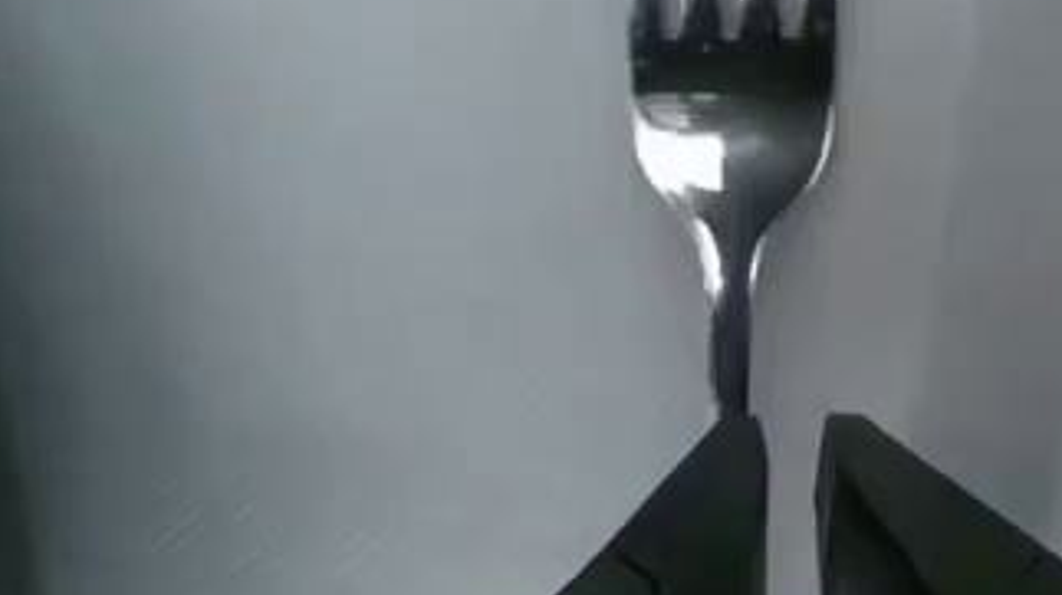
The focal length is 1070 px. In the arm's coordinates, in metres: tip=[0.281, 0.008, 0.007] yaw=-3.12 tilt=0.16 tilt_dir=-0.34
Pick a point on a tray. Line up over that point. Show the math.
Tray: pixel (287, 179)
Spot straight below the gripper: (789, 453)
Offset right in the picture ≈ -0.053 m
Offset up in the picture ≈ 0.027 m
Picture right, in the arm's axes = (cos(yaw), sin(yaw)) = (cos(-3.12), sin(-3.12)) = (-1.000, -0.022)
Picture up, in the arm's axes = (-sin(yaw), cos(yaw)) = (0.022, -1.000)
Move = offset right × picture right + offset up × picture up = -0.053 × (-1.000, -0.022) + 0.027 × (0.022, -1.000) = (0.054, -0.026) m
Goal = tip + move = (0.281, 0.008) + (0.054, -0.026) = (0.335, -0.018) m
Distance to move = √(0.054² + (-0.026)²) = 0.060 m
Lined up before the move (within 0.02 m)? 0.060 ≥ 0.02, so no
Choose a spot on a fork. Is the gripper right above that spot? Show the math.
Fork: pixel (731, 47)
Spot straight below the gripper: (789, 453)
Offset right in the picture ≈ -0.007 m
Offset up in the picture ≈ 0.041 m
Picture right, in the arm's axes = (cos(yaw), sin(yaw)) = (cos(-3.12), sin(-3.12)) = (-1.000, -0.022)
Picture up, in the arm's axes = (-sin(yaw), cos(yaw)) = (0.022, -1.000)
Move = offset right × picture right + offset up × picture up = -0.007 × (-1.000, -0.022) + 0.041 × (0.022, -1.000) = (0.008, -0.041) m
Goal = tip + move = (0.281, 0.008) + (0.008, -0.041) = (0.289, -0.033) m
Distance to move = √(0.008² + (-0.041)²) = 0.042 m
Lined up (within 0.02 m)? 0.042 ≥ 0.02, so no
